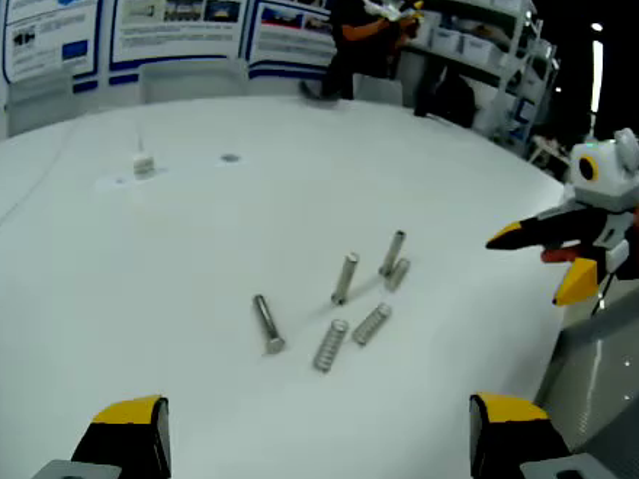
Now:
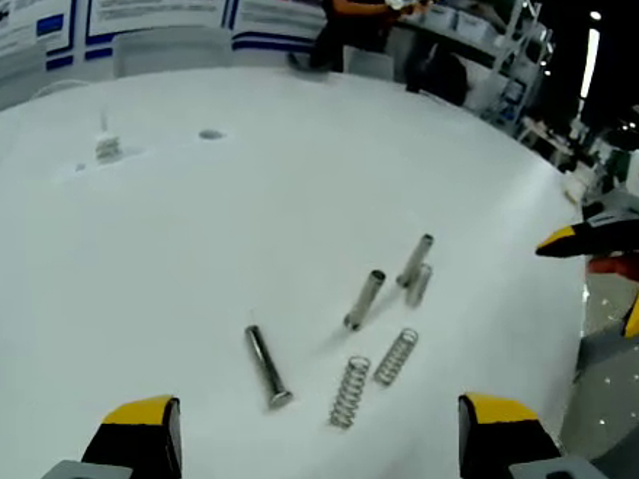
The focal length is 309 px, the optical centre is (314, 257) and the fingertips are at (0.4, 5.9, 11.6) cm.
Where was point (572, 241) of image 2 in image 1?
[520, 234]
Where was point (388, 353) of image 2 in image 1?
[364, 320]
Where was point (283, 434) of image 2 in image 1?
[277, 372]
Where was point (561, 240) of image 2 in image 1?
[509, 233]
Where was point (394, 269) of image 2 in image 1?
[377, 263]
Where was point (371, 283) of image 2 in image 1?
[347, 262]
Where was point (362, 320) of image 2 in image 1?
[345, 297]
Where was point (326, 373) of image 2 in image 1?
[314, 333]
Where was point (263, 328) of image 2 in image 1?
[267, 296]
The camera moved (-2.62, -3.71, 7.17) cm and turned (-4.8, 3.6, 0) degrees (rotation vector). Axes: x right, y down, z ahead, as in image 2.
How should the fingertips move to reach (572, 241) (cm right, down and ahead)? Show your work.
In image 1: (520, 234)
Lens distortion: too large to triangulate
Estimated depth ≈ 21.3 cm
Right of the camera ≈ 24.1 cm
Down from the camera ≈ -1.5 cm
From the fingertips = (right, down, depth) − fingertips = (24.1, -1.5, 21.3) − (0.4, 5.9, 11.6) = (23.7, -7.4, 9.7) cm
If I closed now, would that point be between the fingertips? no
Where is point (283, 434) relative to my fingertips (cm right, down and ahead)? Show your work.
In image 1: (277, 372)
Lens distortion: too large to triangulate
Estimated depth ≈ 16.9 cm
Right of the camera ≈ -1.9 cm
Down from the camera ≈ 11.1 cm
From the fingertips = (right, down, depth) − fingertips = (-1.9, 11.1, 16.9) − (0.4, 5.9, 11.6) = (-2.3, 5.2, 5.3) cm
If I closed now, would that point be between the fingertips? no
